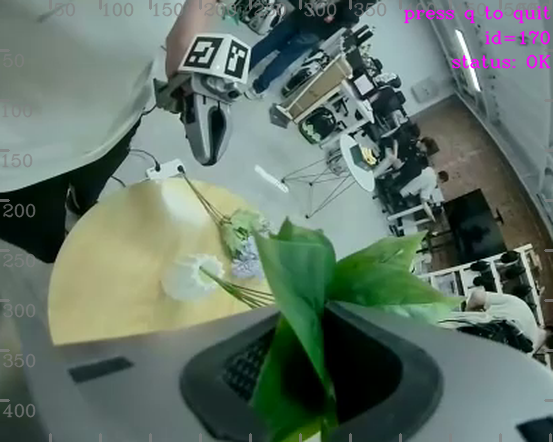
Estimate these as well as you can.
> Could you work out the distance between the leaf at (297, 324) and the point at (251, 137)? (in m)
1.90
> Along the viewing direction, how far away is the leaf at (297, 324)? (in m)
0.08
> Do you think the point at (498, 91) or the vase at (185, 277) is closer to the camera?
vase at (185, 277)
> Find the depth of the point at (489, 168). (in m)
2.36
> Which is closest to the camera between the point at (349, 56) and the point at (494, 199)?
point at (349, 56)
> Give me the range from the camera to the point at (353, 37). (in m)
2.34
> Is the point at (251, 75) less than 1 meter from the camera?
no
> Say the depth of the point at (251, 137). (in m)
1.79
